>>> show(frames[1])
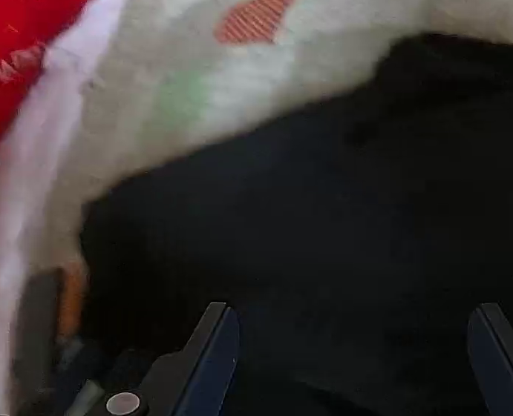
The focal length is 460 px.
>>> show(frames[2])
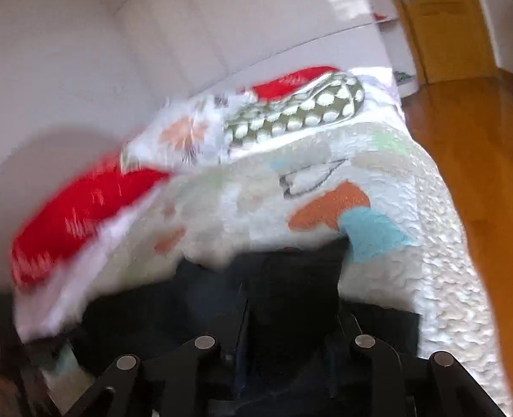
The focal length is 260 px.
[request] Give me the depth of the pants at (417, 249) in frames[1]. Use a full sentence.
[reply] In camera coordinates, the pants at (417, 249) in frames[1] has a depth of 18.1 centimeters.
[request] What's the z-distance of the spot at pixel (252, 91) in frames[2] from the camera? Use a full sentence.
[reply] The estimated depth of the spot at pixel (252, 91) in frames[2] from the camera is 101.2 centimeters.
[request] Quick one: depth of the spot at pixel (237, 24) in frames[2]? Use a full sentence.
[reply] The estimated depth of the spot at pixel (237, 24) in frames[2] from the camera is 176.9 centimeters.
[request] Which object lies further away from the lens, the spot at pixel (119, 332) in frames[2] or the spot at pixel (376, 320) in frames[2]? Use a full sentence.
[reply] Of the spot at pixel (119, 332) in frames[2] and the spot at pixel (376, 320) in frames[2], the one farther from the camera is the spot at pixel (119, 332) in frames[2].
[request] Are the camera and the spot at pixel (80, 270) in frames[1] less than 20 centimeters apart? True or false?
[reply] false
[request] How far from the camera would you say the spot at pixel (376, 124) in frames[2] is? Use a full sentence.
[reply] Seen from the camera, the spot at pixel (376, 124) in frames[2] lies at a depth of 54.0 centimeters.
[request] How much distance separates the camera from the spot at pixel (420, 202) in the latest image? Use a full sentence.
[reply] The estimated depth of the spot at pixel (420, 202) in the latest image from the camera is 31.9 centimeters.
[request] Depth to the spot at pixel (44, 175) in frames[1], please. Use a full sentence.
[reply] The depth at the spot at pixel (44, 175) in frames[1] is 55.1 centimeters.
